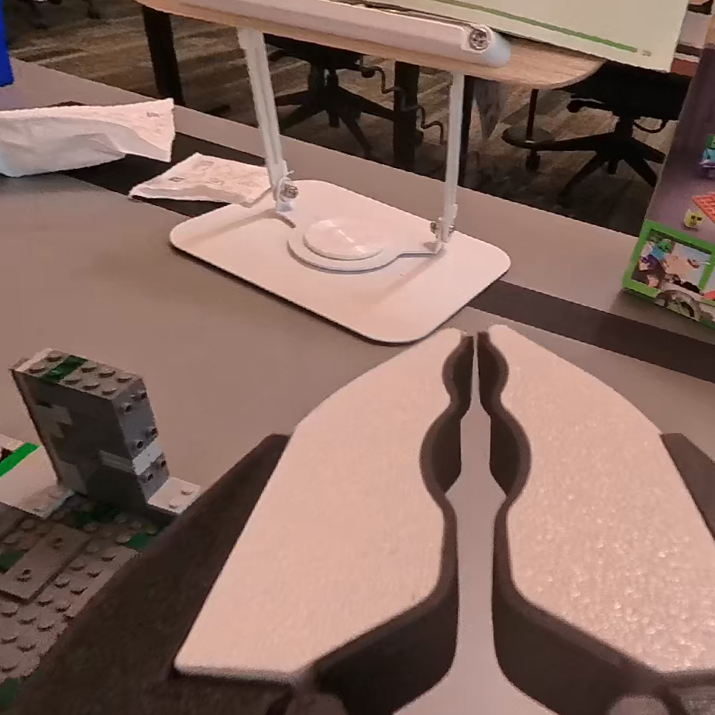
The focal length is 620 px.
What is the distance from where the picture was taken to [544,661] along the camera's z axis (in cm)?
6.7

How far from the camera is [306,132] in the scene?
2667 millimetres

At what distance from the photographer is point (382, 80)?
308.5 centimetres

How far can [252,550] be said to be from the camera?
0.262 ft

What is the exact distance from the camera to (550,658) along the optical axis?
6.6 centimetres

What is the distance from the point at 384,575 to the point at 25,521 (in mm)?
265

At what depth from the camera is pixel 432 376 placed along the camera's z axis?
0.108 meters

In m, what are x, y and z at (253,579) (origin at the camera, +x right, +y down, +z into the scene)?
(-0.011, 0.026, 0.076)

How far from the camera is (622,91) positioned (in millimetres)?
1775

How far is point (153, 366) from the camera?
0.388 meters

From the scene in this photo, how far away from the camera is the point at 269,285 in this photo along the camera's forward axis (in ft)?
1.478

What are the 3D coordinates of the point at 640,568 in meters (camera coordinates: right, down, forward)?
(0.034, 0.025, 0.068)

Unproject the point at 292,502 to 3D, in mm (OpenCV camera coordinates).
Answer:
(-8, 20, 86)
